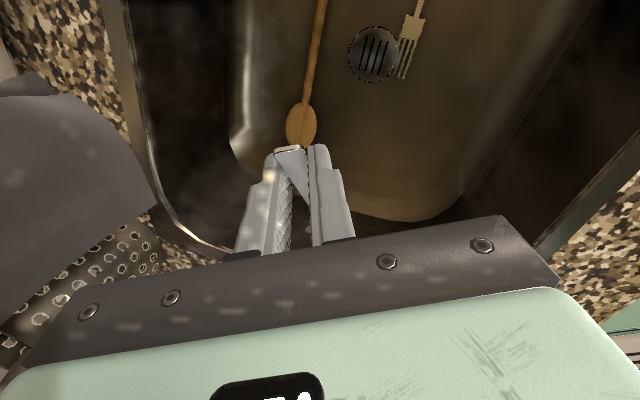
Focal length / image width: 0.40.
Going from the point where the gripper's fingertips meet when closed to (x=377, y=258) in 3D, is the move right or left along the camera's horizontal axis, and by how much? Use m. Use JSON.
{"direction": "right", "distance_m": 0.024}

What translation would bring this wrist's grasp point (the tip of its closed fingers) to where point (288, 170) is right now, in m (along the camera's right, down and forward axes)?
(-0.004, 0.005, -0.017)

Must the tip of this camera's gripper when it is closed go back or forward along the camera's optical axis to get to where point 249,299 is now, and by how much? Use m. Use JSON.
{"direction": "back", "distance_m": 0.092}

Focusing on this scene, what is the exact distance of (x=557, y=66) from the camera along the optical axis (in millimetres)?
264

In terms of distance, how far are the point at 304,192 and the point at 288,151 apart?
5.6cm

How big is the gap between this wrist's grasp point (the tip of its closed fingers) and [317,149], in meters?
0.02

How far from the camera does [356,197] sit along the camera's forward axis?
0.42 metres

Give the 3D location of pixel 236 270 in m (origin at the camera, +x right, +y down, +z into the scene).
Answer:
(-0.020, 0.017, 0.066)

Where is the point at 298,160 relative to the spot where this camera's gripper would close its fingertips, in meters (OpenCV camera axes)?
(0.002, 0.002, -0.026)

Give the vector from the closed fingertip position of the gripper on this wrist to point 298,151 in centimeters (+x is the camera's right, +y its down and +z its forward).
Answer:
(0.2, -0.1, -3.5)

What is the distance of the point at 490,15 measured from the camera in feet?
0.93

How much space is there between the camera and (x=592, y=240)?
225mm

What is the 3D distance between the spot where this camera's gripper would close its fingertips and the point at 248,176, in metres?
0.28

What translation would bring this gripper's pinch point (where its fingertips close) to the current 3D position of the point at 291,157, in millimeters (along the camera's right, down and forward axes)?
(-1, 1, -30)

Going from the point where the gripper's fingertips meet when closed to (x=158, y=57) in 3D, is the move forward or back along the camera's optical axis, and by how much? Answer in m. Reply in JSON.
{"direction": "forward", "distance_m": 0.084}

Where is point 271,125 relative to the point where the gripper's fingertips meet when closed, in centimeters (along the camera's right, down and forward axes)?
(-5.9, -8.8, 24.2)

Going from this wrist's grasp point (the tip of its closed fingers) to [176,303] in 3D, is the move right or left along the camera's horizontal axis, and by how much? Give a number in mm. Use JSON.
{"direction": "left", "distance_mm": 21}

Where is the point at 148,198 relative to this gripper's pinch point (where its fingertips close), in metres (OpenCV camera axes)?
(-0.114, 0.019, 0.047)
